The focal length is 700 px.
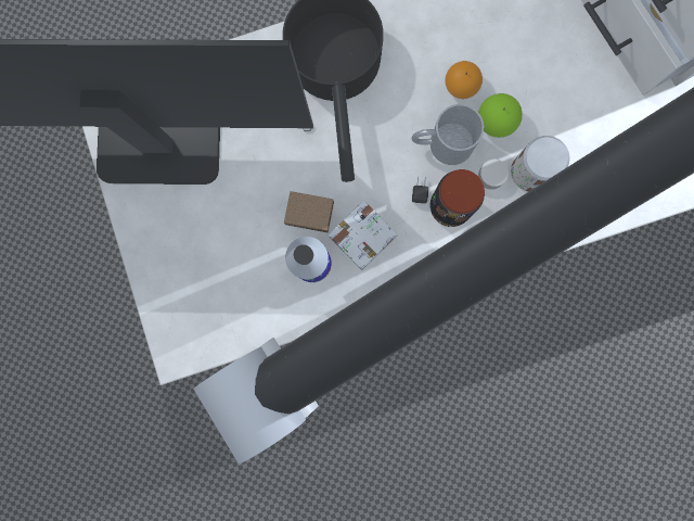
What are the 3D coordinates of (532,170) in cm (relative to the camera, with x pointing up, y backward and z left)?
(14.4, -112.0, -29.9)

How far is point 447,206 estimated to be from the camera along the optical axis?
3.560ft

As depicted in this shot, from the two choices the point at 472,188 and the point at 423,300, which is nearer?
the point at 423,300

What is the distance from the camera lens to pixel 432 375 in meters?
1.87

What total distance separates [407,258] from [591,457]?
96.9cm

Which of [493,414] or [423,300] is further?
[493,414]

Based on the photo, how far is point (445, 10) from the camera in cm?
126.0

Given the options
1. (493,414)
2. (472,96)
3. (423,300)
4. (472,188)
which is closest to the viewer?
(423,300)

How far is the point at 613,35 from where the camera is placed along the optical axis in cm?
120.7

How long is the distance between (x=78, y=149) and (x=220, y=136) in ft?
2.87

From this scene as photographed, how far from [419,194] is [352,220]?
12.3 centimetres

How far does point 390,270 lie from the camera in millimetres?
1224

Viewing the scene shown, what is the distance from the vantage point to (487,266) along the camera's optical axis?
543 millimetres

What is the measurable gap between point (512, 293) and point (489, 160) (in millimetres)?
751

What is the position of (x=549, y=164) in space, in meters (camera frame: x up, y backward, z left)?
(0.155, -1.120, -0.326)

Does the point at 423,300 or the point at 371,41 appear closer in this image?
the point at 423,300

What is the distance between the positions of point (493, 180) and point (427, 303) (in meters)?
0.69

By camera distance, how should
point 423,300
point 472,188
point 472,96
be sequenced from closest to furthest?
point 423,300
point 472,188
point 472,96

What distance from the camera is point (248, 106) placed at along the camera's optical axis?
104.8cm

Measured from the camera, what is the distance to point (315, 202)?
1.21 meters

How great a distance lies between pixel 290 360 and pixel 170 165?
747mm

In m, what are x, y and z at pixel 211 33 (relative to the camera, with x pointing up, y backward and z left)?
(0.642, -1.965, 0.381)

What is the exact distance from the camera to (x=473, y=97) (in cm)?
124.5
